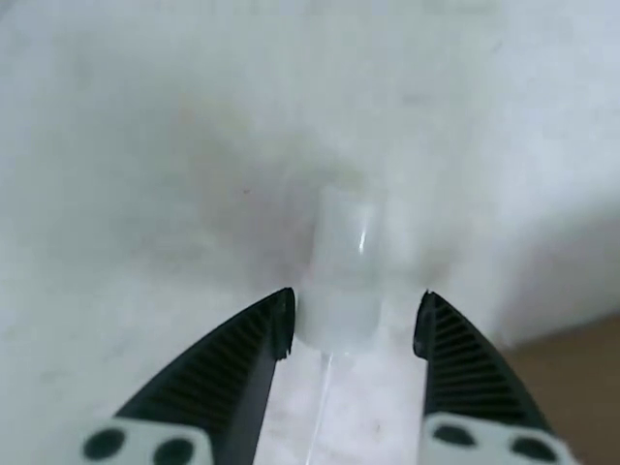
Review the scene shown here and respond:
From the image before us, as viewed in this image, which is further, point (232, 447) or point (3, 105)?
point (3, 105)

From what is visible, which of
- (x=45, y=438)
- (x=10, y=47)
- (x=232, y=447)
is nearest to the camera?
(x=232, y=447)

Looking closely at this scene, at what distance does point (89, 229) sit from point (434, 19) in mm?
107

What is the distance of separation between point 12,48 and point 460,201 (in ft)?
0.41

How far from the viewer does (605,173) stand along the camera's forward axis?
124 millimetres

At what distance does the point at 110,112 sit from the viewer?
0.11m

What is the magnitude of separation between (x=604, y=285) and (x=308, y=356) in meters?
0.09

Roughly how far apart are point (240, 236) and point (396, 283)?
0.05m

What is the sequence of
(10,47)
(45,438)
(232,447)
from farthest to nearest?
1. (45,438)
2. (10,47)
3. (232,447)

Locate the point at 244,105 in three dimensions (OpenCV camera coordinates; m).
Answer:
(-0.019, -0.033, 0.114)

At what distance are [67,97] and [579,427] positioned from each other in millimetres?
150

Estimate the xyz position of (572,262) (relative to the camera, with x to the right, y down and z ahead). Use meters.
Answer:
(0.076, 0.009, 0.131)

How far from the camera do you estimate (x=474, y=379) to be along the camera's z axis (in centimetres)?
9.2

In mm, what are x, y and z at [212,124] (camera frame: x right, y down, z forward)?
(-28, -29, 115)

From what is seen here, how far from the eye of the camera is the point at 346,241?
0.12 m

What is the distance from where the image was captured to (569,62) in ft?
0.38

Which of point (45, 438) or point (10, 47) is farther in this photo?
point (45, 438)

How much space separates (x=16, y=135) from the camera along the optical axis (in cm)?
11.4

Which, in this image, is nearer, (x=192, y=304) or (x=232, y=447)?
(x=232, y=447)

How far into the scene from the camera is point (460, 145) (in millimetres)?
120

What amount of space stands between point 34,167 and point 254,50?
6.6 centimetres

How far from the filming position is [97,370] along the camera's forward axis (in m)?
0.14

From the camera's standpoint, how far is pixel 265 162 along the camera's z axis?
0.390ft
